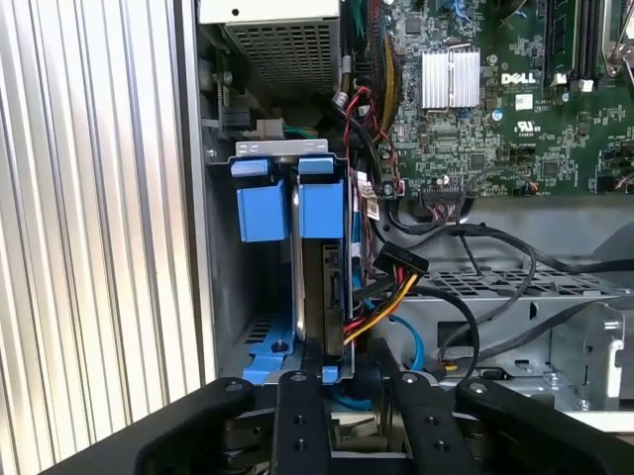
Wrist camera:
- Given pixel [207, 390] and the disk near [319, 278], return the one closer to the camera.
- Pixel [207, 390] sits closer.
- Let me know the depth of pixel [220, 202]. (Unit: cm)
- About 20.2 centimetres.
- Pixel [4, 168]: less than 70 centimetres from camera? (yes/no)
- yes
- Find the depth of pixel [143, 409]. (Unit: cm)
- 38.6 centimetres or so.
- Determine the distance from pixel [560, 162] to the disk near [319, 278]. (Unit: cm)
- approx 24.2 centimetres
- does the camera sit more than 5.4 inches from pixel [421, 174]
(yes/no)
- yes
